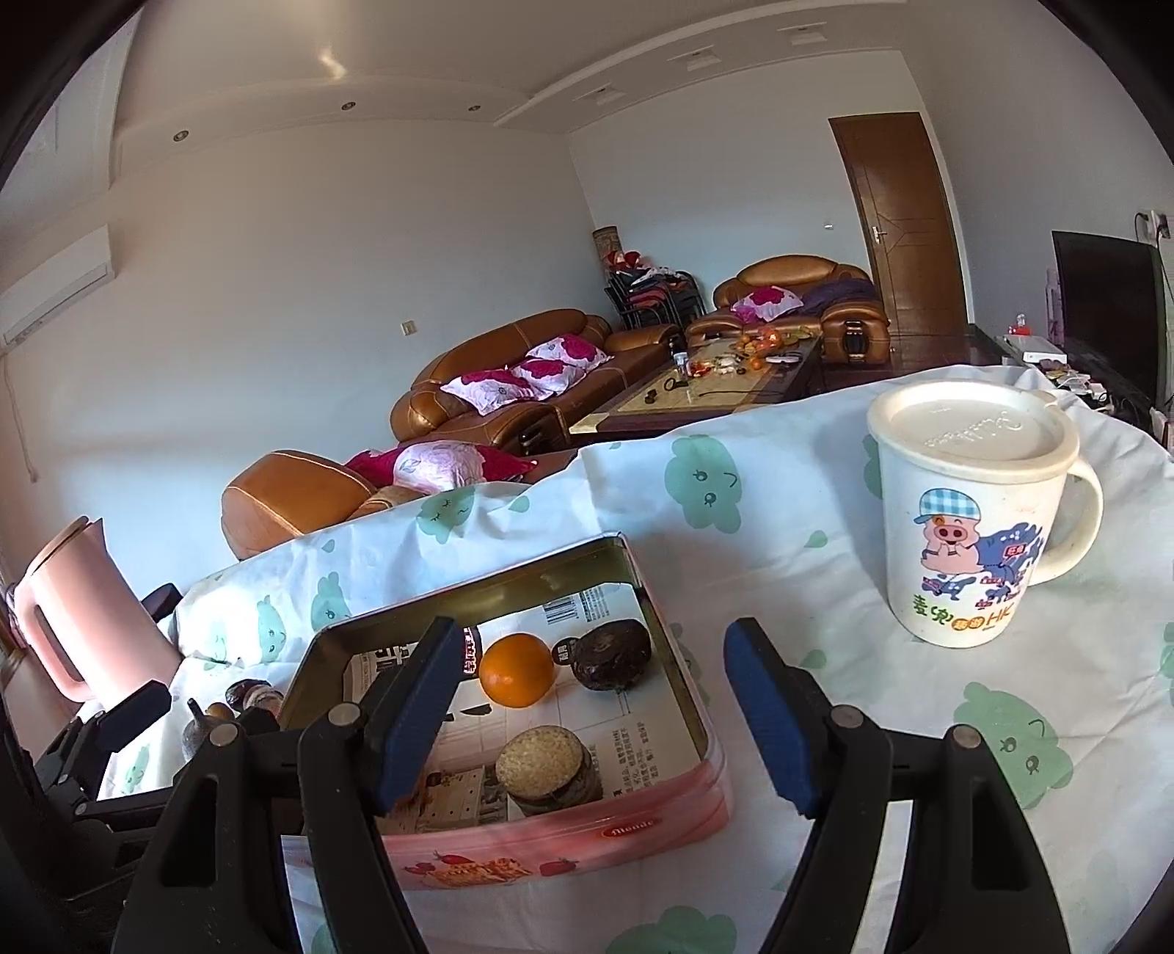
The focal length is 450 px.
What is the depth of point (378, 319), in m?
2.445
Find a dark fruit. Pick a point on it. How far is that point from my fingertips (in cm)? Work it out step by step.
Where the fingertips would meet: at (595, 630), depth ~ 12.9 cm
Dark fruit: at (611, 654), depth ~ 19.1 cm
Forward = object depth - fingertip depth = 19.1 - 12.9 = 6.2 cm
Right of the fingertips ~ 0.7 cm
Down from the fingertips ~ 2.9 cm
Straight-line distance = sqrt(forward**2 + right**2 + down**2) = sqrt(6.2**2 + 0.7**2 + 2.9**2) = 6.9 cm
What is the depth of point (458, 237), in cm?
284.5
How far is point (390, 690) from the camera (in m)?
0.078
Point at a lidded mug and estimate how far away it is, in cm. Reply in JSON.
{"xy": [969, 514], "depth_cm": 11.5}
